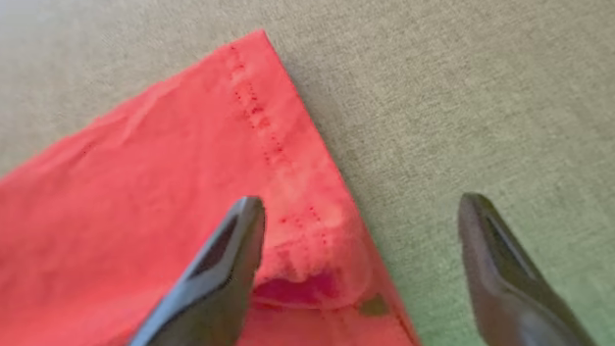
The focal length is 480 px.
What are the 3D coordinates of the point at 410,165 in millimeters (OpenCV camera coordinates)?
(32, -2, 147)

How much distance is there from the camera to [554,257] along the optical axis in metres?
0.12

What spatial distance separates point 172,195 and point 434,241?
0.08m

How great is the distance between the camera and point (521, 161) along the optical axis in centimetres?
13.6

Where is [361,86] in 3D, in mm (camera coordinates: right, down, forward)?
(19, -30, 166)

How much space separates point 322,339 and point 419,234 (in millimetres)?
39

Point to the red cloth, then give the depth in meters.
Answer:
(18, 266), 0.159 meters

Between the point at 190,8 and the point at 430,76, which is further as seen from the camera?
the point at 190,8

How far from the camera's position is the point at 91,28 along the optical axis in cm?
23.4

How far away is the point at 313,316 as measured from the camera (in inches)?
5.21

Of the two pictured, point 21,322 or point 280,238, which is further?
point 21,322

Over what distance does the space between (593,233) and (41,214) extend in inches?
6.50

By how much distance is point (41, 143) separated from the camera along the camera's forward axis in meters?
0.21

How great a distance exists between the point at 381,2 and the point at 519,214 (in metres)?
0.10

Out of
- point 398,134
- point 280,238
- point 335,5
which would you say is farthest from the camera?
point 335,5

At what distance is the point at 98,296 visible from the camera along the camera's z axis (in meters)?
0.15

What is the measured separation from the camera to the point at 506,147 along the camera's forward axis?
0.14 m

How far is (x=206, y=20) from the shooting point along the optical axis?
207 mm
